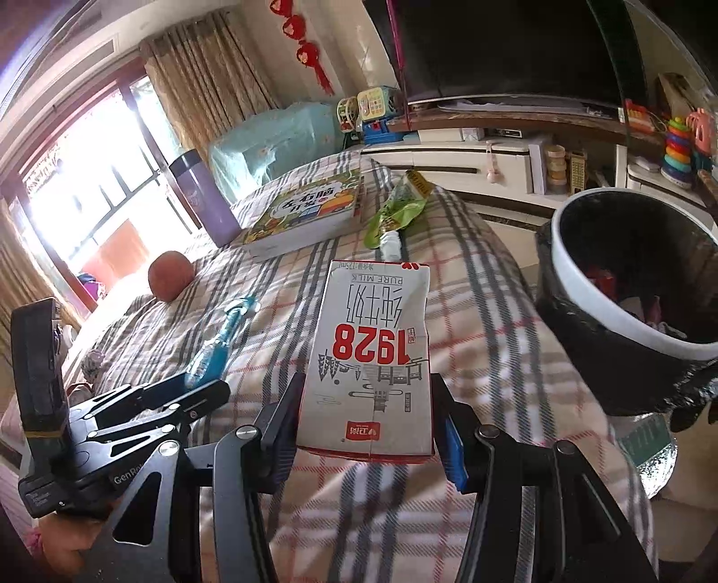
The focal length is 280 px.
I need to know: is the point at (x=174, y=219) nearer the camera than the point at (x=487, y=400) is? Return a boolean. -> False
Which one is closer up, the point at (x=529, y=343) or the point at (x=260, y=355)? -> The point at (x=529, y=343)
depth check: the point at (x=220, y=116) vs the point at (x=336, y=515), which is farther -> The point at (x=220, y=116)
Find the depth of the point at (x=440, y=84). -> Approx. 969 mm
